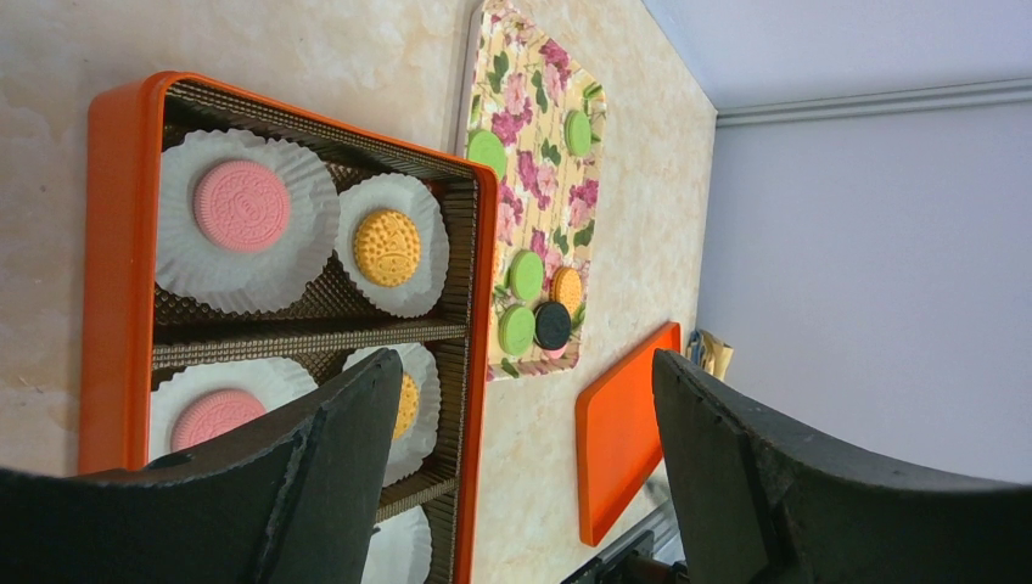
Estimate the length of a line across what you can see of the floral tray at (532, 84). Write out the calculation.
Physical span ≈ 30.3 cm
Edges: (508, 377), (541, 30)
Apparent span = √((541 − 508)² + (377 − 30)²) = 349 px
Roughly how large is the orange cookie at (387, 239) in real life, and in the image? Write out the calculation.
Physical span ≈ 4.7 cm
Edges: (387, 211), (387, 286)
Apparent span = 286 − 211 = 75 px
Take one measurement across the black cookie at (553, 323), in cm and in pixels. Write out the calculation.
Physical span ≈ 4.5 cm
Edges: (552, 350), (554, 302)
Apparent span = √((554 − 552)² + (350 − 302)²) = 48 px
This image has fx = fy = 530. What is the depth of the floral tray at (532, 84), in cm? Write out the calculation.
Distance = focal length × physical span / apparent span = 530 × 30.3 / 349 = 46.0 cm
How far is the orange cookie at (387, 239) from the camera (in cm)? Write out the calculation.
Distance = focal length × physical span / apparent span = 530 × 4.7 / 75 = 33.2 cm
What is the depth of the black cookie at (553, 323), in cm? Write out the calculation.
Distance = focal length × physical span / apparent span = 530 × 4.5 / 48 = 49.7 cm
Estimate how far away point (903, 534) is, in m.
0.051
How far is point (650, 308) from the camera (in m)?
0.763
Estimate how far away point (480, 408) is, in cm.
35.6
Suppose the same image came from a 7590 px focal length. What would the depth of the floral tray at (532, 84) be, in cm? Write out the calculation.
Distance = focal length × physical span / apparent span = 7590 × 30.3 / 349 = 659.0 cm
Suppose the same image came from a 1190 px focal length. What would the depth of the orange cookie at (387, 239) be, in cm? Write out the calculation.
Distance = focal length × physical span / apparent span = 1190 × 4.7 / 75 = 74.6 cm
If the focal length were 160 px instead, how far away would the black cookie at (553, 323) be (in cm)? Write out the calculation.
Distance = focal length × physical span / apparent span = 160 × 4.5 / 48 = 15.0 cm
